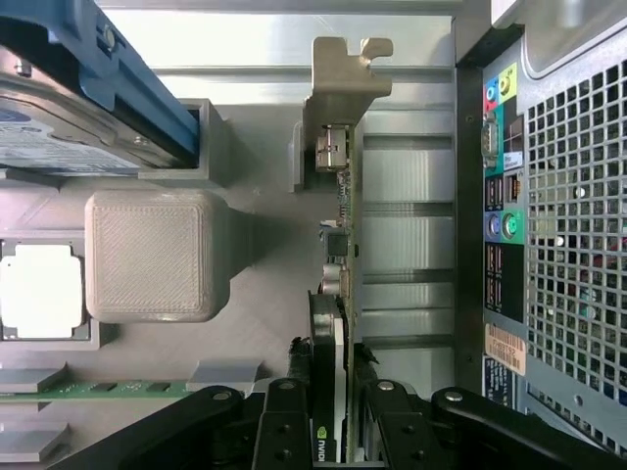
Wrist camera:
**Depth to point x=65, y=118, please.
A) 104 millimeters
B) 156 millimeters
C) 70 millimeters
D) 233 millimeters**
A

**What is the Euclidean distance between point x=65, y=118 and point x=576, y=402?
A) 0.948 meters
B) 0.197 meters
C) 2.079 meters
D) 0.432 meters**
B

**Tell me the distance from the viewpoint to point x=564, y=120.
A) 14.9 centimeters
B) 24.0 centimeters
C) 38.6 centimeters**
A

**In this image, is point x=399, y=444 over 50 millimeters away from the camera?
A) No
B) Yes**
B

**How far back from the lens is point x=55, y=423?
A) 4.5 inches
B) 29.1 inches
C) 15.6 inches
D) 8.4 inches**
D

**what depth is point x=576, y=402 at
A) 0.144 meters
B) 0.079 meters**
A

